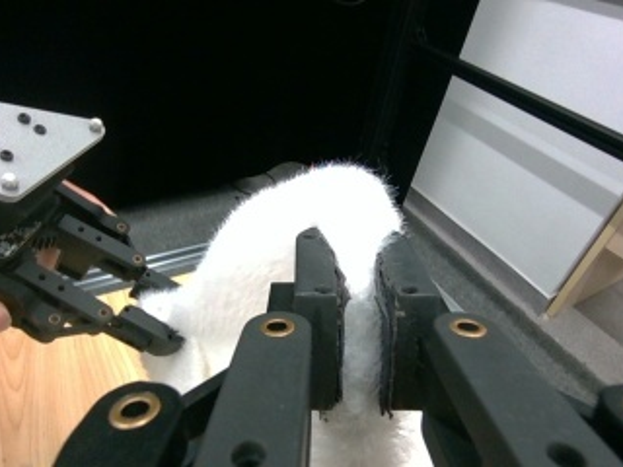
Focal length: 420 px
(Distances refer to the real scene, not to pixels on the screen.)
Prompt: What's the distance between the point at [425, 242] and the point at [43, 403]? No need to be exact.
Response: about 1.5 m

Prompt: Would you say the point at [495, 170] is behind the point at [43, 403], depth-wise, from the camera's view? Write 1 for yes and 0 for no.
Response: 1

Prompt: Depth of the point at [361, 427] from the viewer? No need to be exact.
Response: about 0.1 m

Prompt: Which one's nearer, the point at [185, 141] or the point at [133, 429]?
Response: the point at [133, 429]

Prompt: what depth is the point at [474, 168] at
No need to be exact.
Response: about 1.5 m

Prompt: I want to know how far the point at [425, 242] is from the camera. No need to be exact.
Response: about 1.7 m

